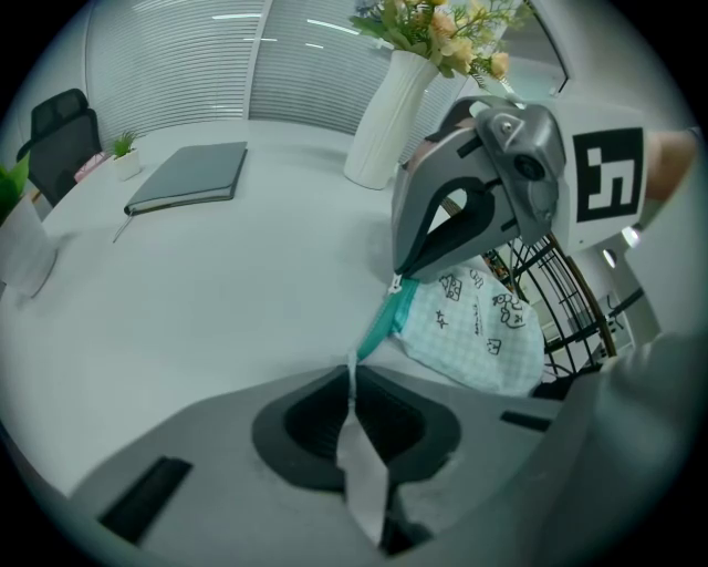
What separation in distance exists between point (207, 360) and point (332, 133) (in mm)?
795

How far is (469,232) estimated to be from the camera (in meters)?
0.105

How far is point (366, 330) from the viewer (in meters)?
0.129

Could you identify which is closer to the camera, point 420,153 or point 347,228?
point 420,153

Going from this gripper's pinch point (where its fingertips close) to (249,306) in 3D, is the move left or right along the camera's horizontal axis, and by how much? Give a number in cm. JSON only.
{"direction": "left", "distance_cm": 8.3}

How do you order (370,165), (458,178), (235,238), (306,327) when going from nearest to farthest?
(458,178)
(306,327)
(235,238)
(370,165)

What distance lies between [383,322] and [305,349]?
0.058 m

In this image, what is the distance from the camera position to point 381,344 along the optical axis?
0.412ft

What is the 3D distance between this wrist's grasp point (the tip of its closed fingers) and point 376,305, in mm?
51

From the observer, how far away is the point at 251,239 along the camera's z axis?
142 millimetres

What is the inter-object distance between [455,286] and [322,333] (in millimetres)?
128

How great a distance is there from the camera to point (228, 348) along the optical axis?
9.0 centimetres

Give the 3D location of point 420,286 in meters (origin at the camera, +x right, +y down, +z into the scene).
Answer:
(0.061, 0.002, 0.143)

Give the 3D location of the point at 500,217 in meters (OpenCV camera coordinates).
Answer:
(0.103, -0.046, 0.089)

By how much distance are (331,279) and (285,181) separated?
0.611 feet

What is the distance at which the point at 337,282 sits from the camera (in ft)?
0.478

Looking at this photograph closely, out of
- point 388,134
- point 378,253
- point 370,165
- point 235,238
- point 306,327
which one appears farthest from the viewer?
point 370,165

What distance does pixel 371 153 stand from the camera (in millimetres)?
237

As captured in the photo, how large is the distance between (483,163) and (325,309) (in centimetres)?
14.7

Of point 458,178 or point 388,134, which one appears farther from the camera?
point 388,134

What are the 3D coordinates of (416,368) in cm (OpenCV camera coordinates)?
(5.2, 6.8, 12.2)

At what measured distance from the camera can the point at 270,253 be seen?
0.141 m

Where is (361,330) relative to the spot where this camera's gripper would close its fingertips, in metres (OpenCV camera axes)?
(-0.001, -0.017, 0.018)

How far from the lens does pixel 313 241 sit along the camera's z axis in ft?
0.539

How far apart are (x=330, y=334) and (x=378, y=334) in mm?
37

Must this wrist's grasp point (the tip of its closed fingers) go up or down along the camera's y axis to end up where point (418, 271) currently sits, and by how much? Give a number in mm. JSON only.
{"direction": "up", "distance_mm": 64}

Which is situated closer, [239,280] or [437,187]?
[437,187]
